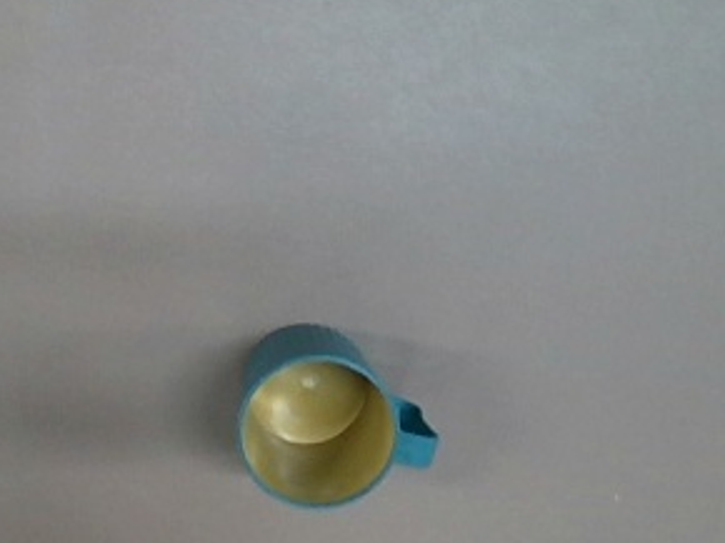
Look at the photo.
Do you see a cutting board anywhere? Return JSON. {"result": false}
Looking at this photo, what's the depth of the surface at (258, 16), in mm? Return JSON. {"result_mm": 545}
Checking: how far is the surface at (611, 484) from the cup located at (311, 426), in mm? Return JSON. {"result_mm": 188}
Please give distance of the surface at (643, 26) from the surface at (378, 198). (in mm) Return JSON. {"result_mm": 166}
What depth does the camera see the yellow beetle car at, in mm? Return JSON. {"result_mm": null}
